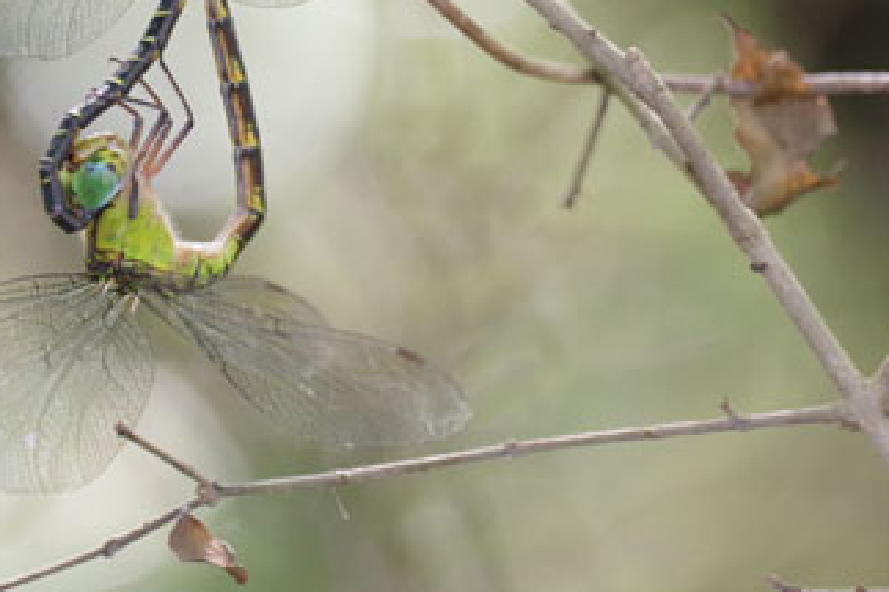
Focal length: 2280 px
The withered leaf on branch at pixel x=777, y=125 measures 12 millimetres across.
The mating dragonfly pair at pixel x=53, y=4 has a depth from the camera of 294 millimetres.
In this photo, of the withered leaf on branch at pixel x=777, y=125 and the thin branch at pixel x=414, y=463, the one closer to the camera is the thin branch.
